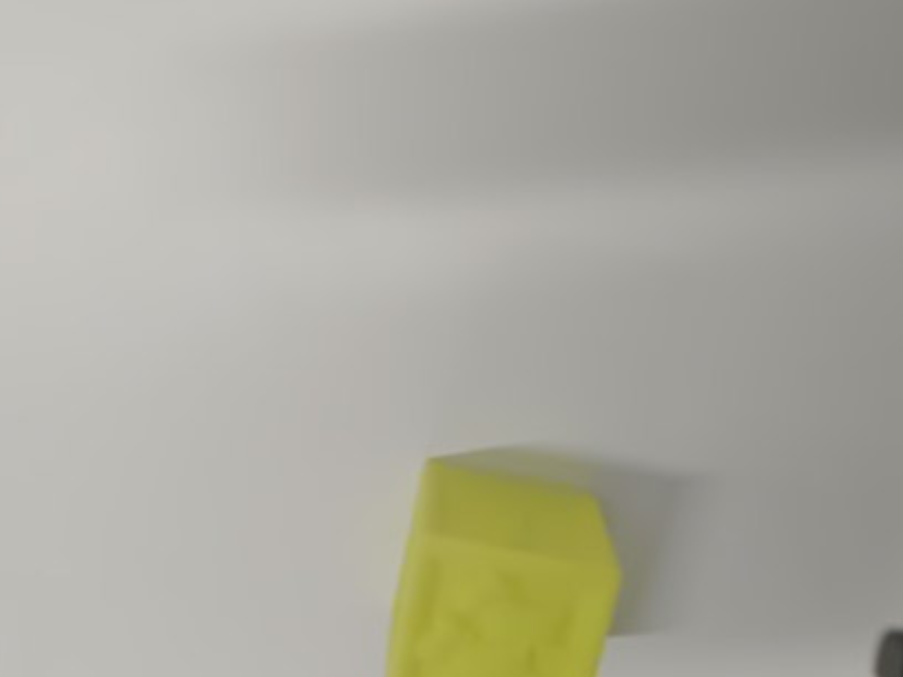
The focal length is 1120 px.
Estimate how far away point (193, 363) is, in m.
0.332
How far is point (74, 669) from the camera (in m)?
0.362
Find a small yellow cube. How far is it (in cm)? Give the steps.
Location: (510, 578)
Endpoints: (401, 586), (607, 628)
Span in the image = sqrt((607 - 401)^2 + (628 - 586)^2) = 210 px
Physical span ≈ 5.6 cm
Distance = focal length * physical span / span in the image = 1120 * 5.6 / 210 = 29.9 cm
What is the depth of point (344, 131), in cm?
31.3
